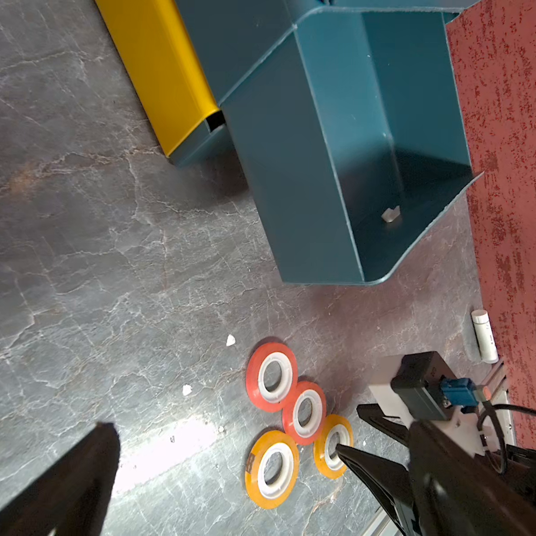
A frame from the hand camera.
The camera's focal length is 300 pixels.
### What's the left/right, up/down, in/out move that gets the jaws onto the roll at (270, 494) in centimetres?
0.7 centimeters to the right, 18.7 centimeters down and 8.3 centimeters forward to get there.

